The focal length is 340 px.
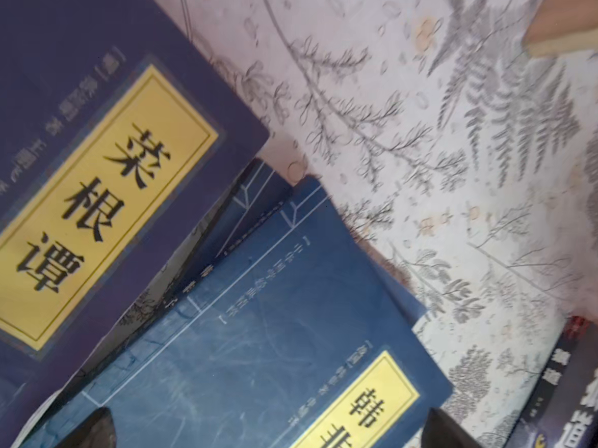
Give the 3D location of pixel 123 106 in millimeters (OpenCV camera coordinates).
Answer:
(-57, -36, 107)

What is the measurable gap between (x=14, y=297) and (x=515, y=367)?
341 millimetres

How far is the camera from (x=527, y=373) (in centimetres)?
30.7

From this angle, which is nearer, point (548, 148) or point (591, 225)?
point (548, 148)

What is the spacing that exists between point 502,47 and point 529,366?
24.3cm

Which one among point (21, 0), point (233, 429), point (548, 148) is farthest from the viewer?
point (548, 148)

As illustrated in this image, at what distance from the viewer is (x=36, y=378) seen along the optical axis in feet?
0.349

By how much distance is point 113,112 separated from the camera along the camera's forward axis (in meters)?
0.106

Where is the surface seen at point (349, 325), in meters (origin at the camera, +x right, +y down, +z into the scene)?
(0.023, 0.045, 0.163)

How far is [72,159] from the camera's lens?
10.2 cm

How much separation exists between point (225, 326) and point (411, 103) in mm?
141

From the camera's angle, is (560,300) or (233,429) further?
(560,300)

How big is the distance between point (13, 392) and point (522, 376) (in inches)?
13.86

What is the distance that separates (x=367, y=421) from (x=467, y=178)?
0.144 m

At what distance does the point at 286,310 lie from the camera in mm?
150

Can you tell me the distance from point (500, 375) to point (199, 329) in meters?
0.263

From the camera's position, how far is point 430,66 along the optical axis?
18.7cm

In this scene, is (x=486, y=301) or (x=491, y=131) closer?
(x=491, y=131)

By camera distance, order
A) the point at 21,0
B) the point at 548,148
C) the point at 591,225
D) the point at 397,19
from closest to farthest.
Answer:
the point at 21,0 < the point at 397,19 < the point at 548,148 < the point at 591,225

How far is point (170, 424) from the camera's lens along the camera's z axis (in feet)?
0.436

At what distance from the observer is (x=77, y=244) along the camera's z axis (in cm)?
10.7

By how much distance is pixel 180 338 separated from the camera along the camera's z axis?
130 millimetres

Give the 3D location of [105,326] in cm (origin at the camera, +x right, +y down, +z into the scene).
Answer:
(-6.9, 3.4, 11.6)
